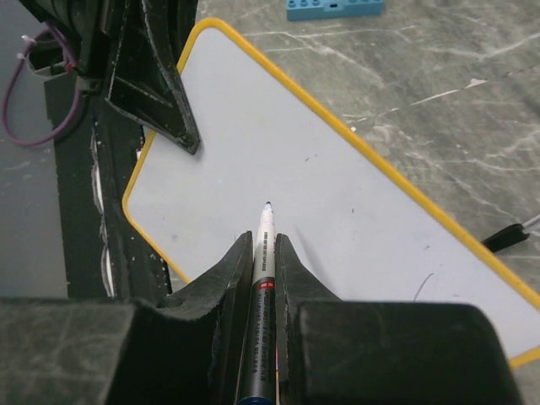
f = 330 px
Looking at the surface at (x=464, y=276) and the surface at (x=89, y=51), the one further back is the surface at (x=89, y=51).
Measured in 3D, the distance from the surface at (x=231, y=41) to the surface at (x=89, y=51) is 10.6 centimeters.
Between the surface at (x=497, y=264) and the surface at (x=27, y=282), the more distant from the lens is the surface at (x=27, y=282).
